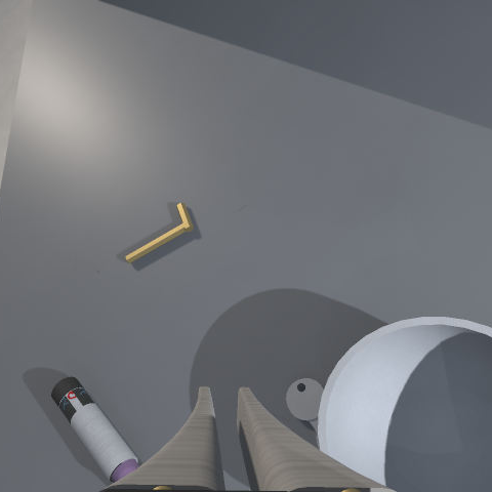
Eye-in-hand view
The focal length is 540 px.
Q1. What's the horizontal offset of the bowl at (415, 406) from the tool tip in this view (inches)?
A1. right: 3.4 in

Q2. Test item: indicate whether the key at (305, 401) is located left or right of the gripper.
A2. right

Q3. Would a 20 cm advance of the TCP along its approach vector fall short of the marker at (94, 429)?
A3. nope

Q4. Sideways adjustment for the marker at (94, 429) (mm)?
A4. left: 54 mm

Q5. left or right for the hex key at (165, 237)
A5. left

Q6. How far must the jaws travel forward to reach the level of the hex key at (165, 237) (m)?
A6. 0.171 m

